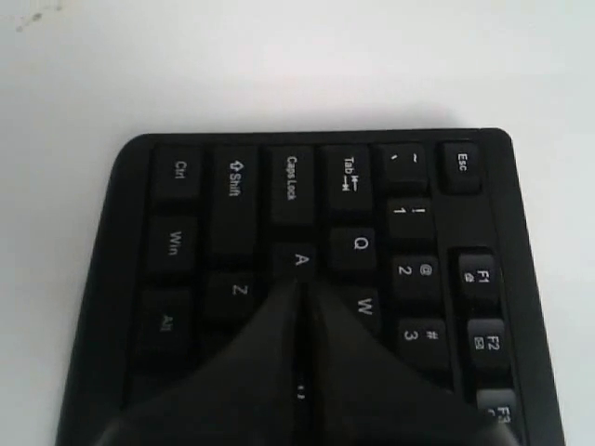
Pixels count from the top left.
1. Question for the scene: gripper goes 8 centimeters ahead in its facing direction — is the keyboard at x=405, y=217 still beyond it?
No
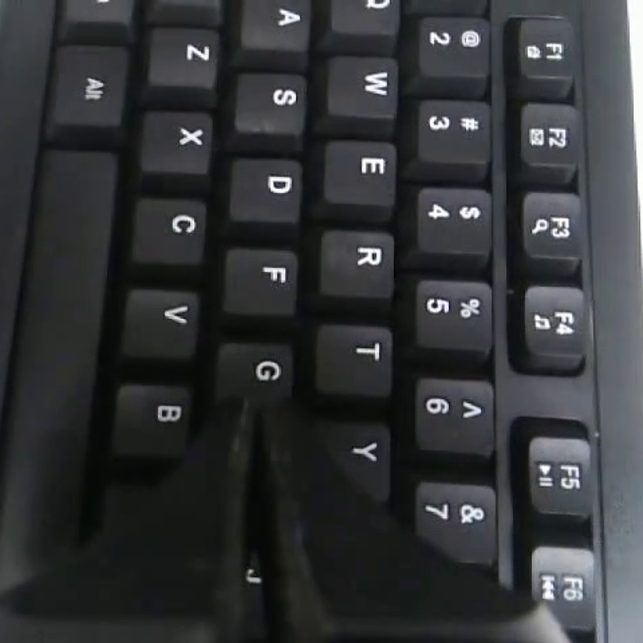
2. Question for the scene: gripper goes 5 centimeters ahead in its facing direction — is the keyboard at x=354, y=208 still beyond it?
No
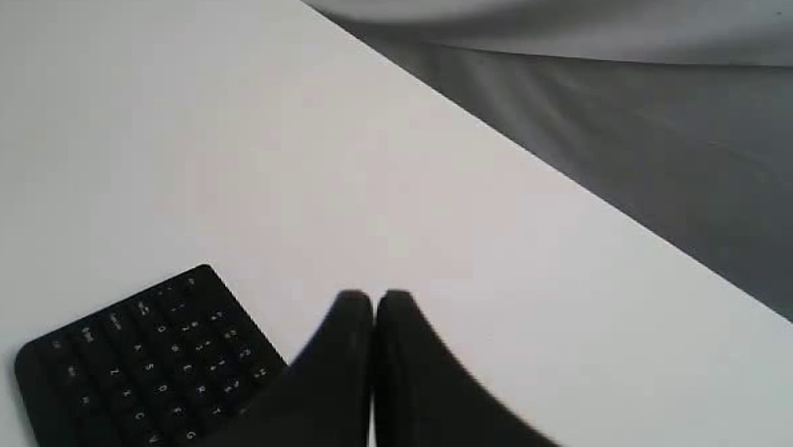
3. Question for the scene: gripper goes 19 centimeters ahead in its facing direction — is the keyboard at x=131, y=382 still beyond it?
Yes
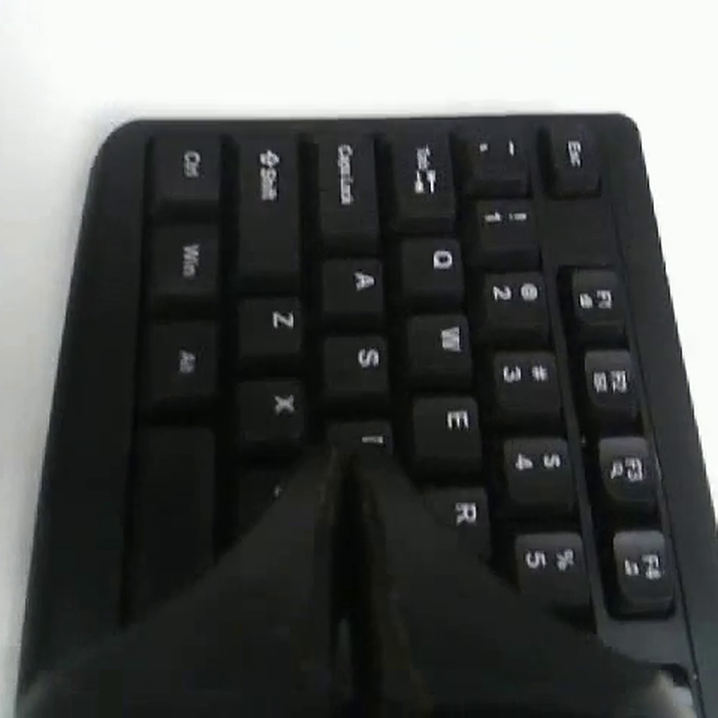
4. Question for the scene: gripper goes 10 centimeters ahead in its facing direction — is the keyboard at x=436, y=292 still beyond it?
No
